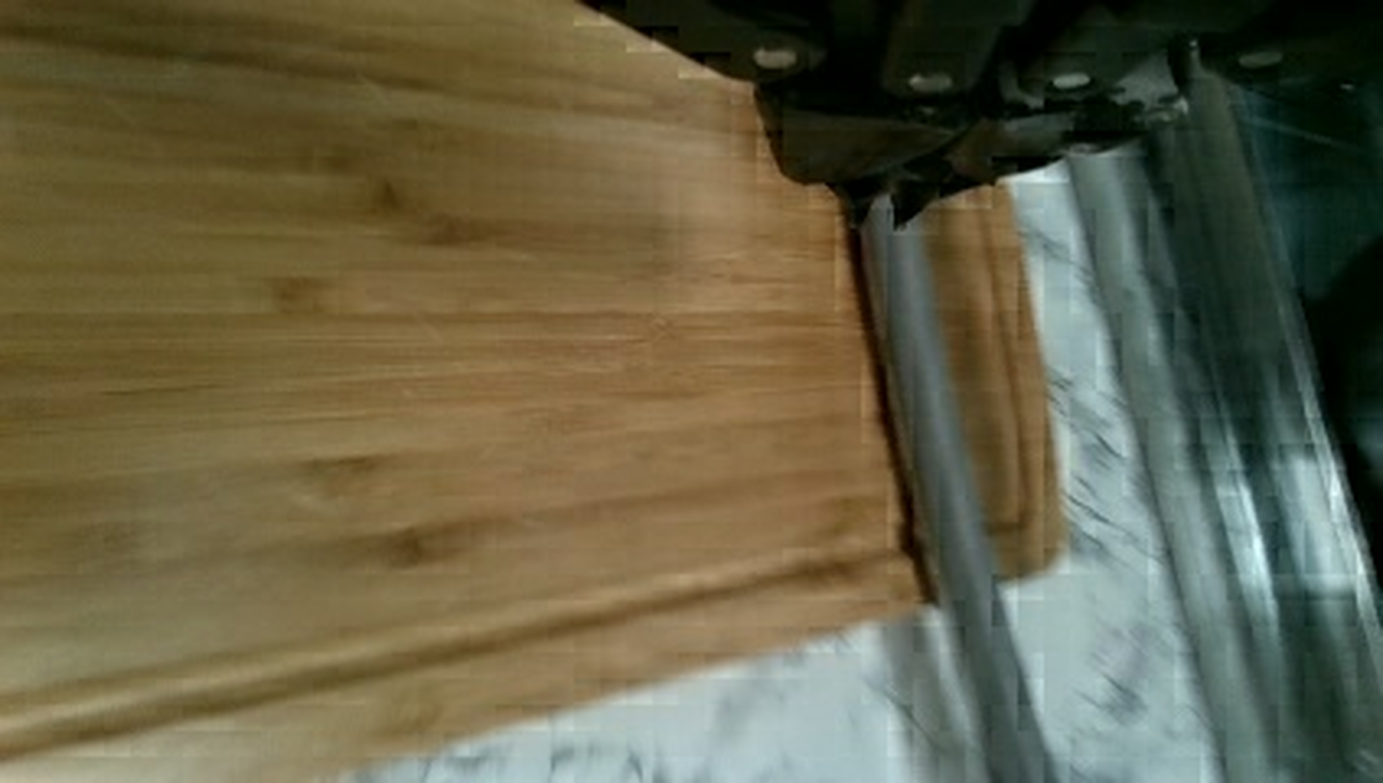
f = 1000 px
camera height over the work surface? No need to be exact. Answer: The camera is at 21cm.
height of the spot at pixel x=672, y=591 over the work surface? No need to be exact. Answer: It's 2cm up.
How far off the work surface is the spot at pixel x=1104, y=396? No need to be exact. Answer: Its height is 0cm.
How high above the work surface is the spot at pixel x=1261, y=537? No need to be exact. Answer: It's 2cm up.
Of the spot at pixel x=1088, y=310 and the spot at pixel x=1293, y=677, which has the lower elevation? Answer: The spot at pixel x=1088, y=310 is lower.
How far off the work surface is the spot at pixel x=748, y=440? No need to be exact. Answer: Its height is 2cm.
